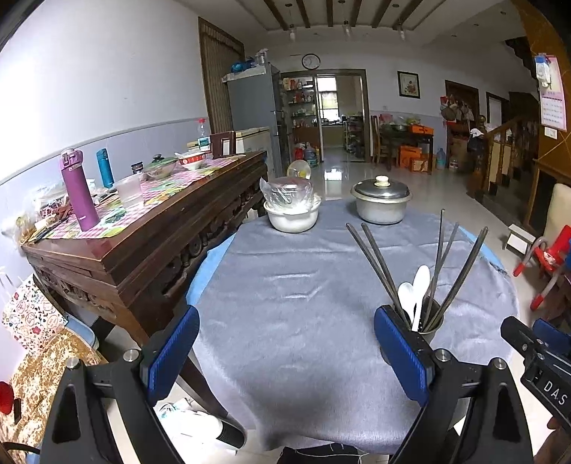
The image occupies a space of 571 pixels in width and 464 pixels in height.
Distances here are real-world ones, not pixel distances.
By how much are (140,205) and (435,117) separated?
209.29 inches

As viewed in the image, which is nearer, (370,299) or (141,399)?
(141,399)

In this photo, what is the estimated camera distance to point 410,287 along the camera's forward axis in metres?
0.289

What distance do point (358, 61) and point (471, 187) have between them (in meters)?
3.200

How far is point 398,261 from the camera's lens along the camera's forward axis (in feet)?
1.737

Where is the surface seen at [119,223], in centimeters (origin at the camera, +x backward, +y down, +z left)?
(-41.5, -2.5, 37.0)

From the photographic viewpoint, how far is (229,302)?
467 millimetres

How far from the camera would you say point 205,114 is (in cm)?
230.1

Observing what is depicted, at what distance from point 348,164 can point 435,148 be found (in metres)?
2.042

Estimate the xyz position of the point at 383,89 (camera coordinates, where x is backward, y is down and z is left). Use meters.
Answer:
(-3.718, -2.920, -1.987)

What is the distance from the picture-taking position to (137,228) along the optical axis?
1.235ft

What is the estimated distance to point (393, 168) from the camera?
388.5 centimetres

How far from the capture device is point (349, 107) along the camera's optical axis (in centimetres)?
431.0

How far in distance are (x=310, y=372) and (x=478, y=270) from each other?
1.654ft

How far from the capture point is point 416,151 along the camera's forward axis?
11.801 ft

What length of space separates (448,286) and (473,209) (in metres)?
2.630

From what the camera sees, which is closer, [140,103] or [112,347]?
[112,347]

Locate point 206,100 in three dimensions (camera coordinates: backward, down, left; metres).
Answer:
(-2.298, -1.571, 0.928)

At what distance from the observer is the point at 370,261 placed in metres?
0.295

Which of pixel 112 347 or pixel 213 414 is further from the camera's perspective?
pixel 112 347

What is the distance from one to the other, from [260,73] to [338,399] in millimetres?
3284

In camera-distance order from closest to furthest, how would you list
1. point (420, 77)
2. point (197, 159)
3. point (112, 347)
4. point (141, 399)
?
point (141, 399) < point (197, 159) < point (112, 347) < point (420, 77)

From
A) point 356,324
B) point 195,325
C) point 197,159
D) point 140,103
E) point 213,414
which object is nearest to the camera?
point 195,325
